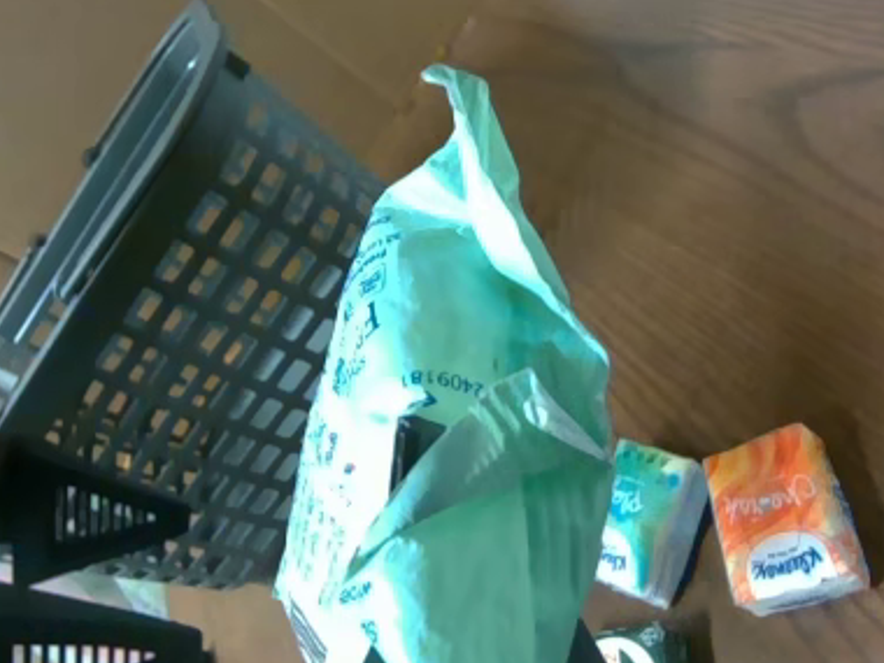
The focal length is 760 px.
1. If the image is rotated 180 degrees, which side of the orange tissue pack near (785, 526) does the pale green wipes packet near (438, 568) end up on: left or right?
right
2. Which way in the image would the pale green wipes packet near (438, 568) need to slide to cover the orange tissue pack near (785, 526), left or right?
right
